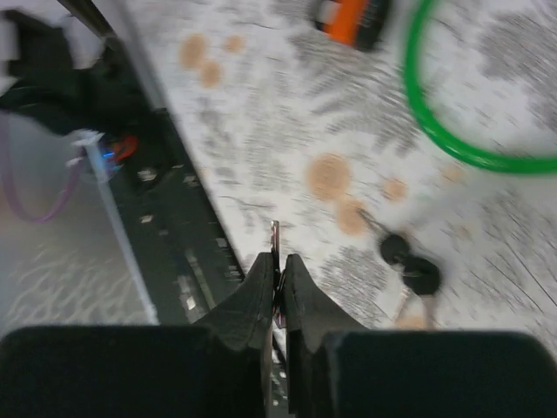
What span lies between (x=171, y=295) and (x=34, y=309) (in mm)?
273

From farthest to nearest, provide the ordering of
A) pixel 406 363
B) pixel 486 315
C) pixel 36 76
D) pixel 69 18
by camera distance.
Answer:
pixel 69 18
pixel 36 76
pixel 486 315
pixel 406 363

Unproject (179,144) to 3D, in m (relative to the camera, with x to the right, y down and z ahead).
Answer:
(-0.106, -0.069, 0.408)

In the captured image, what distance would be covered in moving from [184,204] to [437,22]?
0.928 ft

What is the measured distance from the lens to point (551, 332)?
0.768 feet

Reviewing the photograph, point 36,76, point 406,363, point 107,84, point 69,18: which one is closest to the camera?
point 406,363

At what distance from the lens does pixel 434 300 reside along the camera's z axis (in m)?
0.270

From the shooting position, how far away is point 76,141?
50.2cm

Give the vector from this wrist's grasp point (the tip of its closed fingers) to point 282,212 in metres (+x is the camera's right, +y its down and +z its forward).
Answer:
(0.003, -0.016, 0.190)

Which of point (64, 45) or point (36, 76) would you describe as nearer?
point (36, 76)

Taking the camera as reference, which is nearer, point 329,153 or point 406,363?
point 406,363

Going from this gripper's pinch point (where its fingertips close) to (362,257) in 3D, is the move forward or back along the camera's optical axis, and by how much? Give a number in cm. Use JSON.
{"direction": "forward", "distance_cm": 15.0}

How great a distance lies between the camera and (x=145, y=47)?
0.446 meters

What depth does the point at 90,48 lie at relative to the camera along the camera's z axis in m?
0.476

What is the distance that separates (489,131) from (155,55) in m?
0.362

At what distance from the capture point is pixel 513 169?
24.4 centimetres

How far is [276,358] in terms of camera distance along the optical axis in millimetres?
106

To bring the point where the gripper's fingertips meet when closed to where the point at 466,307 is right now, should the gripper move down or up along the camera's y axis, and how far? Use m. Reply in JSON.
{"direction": "down", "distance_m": 0.049}

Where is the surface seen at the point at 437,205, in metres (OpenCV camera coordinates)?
(0.116, -0.002, 0.274)

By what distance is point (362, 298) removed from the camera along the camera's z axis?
297 mm

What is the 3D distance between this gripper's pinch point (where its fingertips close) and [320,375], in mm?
112

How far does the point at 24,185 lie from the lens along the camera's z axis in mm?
563

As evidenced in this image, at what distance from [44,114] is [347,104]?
275 mm

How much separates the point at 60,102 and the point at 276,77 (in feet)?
0.656

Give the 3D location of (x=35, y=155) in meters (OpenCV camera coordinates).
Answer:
(-0.357, -0.079, 0.553)

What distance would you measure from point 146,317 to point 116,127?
21.4 cm

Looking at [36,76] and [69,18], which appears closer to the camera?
[36,76]
